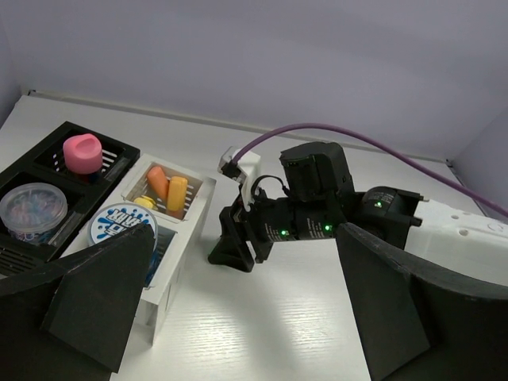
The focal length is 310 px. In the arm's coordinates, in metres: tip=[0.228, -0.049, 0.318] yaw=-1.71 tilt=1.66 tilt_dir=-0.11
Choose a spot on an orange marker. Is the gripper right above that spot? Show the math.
Orange marker: pixel (155, 176)
Spot straight below the gripper: below the image
Error right in the image ~ -0.077 m
Error up in the image ~ 0.211 m
Image right, in the arm's axes = (cos(yaw), sin(yaw)) = (cos(-1.71), sin(-1.71)) = (-0.139, -0.990)
Image up, in the arm's axes = (-sin(yaw), cos(yaw)) = (0.990, -0.139)
Move = error right * image right + error up * image up = -0.077 * (-0.139, -0.990) + 0.211 * (0.990, -0.139) = (0.220, 0.047) m
Target = tip + move = (0.228, -0.049) + (0.220, 0.047) = (0.448, -0.002) m
Length of the move = sqrt(0.220**2 + 0.047**2) = 0.225 m
Lined up (within 0.02 m)? 0.225 >= 0.02, so no
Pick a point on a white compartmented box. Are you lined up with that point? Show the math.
White compartmented box: pixel (178, 234)
Spot straight below the gripper: below the image
Error right in the image ~ -0.032 m
Error up in the image ~ 0.123 m
Image right, in the arm's axes = (cos(yaw), sin(yaw)) = (cos(-1.71), sin(-1.71)) = (-0.139, -0.990)
Image up, in the arm's axes = (-sin(yaw), cos(yaw)) = (0.990, -0.139)
Move = error right * image right + error up * image up = -0.032 * (-0.139, -0.990) + 0.123 * (0.990, -0.139) = (0.126, 0.015) m
Target = tip + move = (0.228, -0.049) + (0.126, 0.015) = (0.354, -0.034) m
Length of the move = sqrt(0.126**2 + 0.015**2) = 0.127 m
Lined up (within 0.02 m)? 0.127 >= 0.02, so no
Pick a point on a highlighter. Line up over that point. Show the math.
Highlighter: pixel (177, 194)
Spot straight below the gripper: below the image
Error right in the image ~ -0.045 m
Error up in the image ~ 0.198 m
Image right, in the arm's axes = (cos(yaw), sin(yaw)) = (cos(-1.71), sin(-1.71)) = (-0.139, -0.990)
Image up, in the arm's axes = (-sin(yaw), cos(yaw)) = (0.990, -0.139)
Move = error right * image right + error up * image up = -0.045 * (-0.139, -0.990) + 0.198 * (0.990, -0.139) = (0.202, 0.017) m
Target = tip + move = (0.228, -0.049) + (0.202, 0.017) = (0.430, -0.032) m
Length of the move = sqrt(0.202**2 + 0.017**2) = 0.203 m
Already lined up (within 0.02 m)? 0.203 >= 0.02, so no
